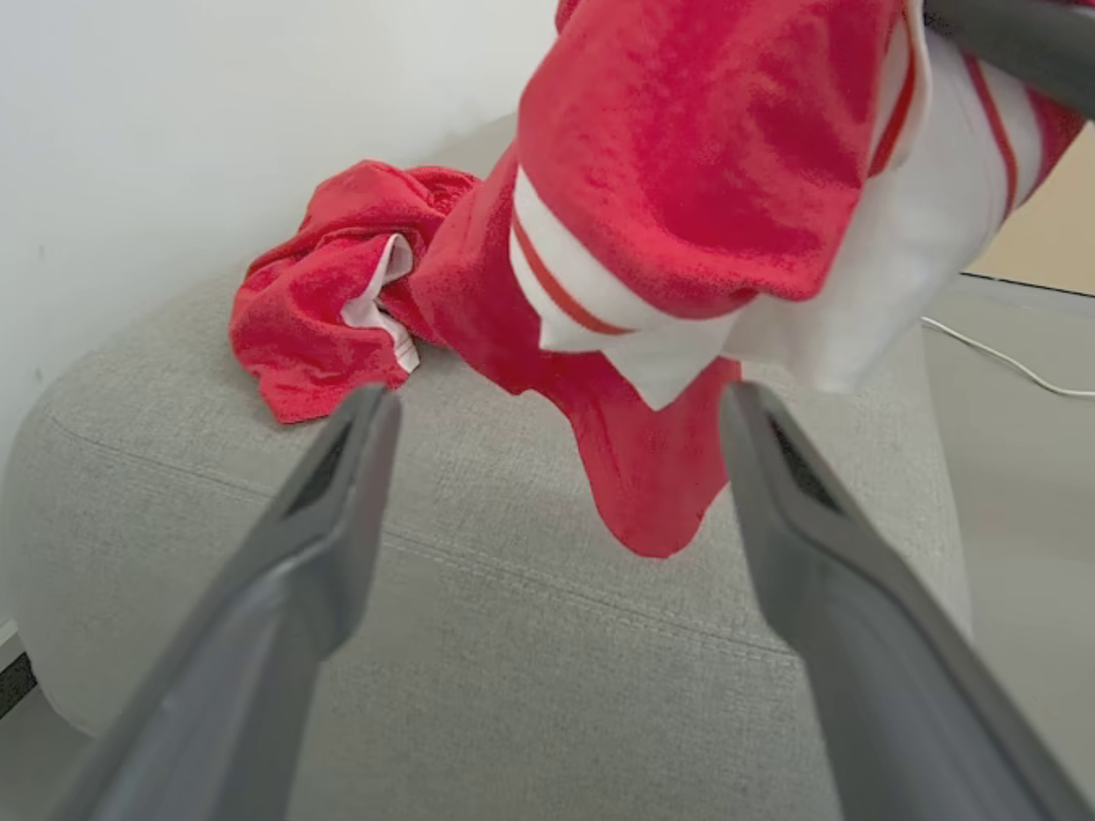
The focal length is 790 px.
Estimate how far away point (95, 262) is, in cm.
62.2
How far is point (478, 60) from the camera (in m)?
1.220
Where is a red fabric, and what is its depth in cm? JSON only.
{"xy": [311, 356], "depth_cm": 43.2}
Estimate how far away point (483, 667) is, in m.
0.370
